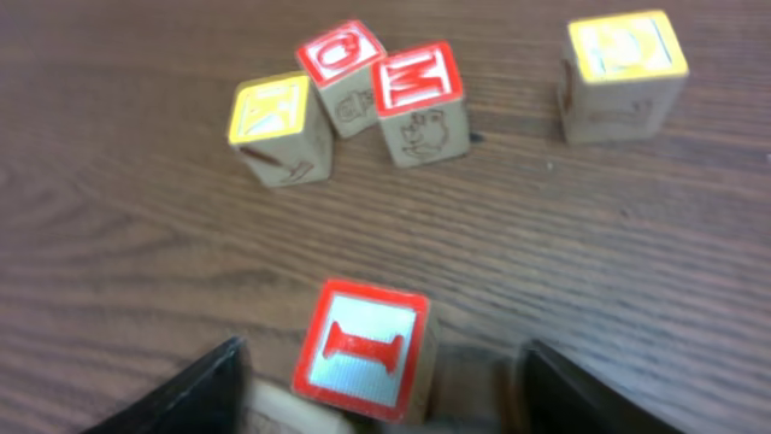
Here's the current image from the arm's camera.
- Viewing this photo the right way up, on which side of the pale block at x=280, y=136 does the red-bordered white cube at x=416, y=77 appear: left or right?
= right
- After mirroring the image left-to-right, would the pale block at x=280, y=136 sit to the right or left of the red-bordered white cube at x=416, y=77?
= right
